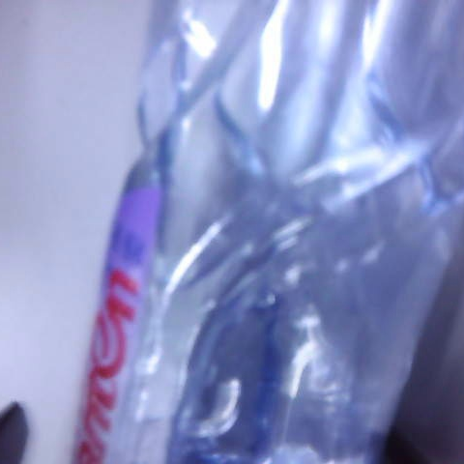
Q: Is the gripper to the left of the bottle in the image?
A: yes
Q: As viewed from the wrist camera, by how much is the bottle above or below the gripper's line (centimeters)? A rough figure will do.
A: up 4 cm
